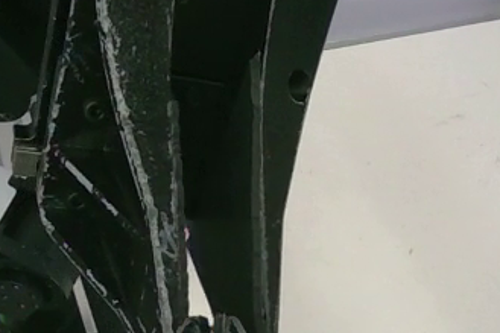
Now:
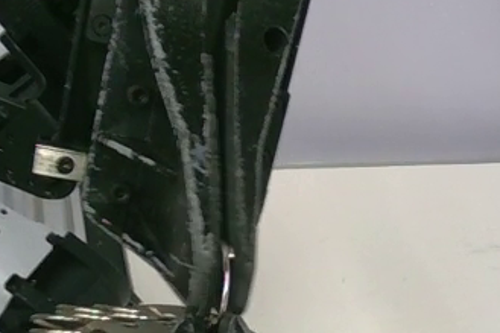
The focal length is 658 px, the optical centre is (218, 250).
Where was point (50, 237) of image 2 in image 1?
[12, 181]
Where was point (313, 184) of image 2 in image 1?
hidden
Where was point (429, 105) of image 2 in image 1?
out of view
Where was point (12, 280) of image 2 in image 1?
out of view
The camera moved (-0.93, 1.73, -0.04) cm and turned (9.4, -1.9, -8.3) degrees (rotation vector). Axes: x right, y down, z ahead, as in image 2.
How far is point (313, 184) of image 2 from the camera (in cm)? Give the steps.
In image 1: hidden, so can't triangulate
Depth by eye ≈ 78.7 cm
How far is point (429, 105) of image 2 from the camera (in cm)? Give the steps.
In image 1: out of view, so can't triangulate
Depth by eye ≈ 84.0 cm
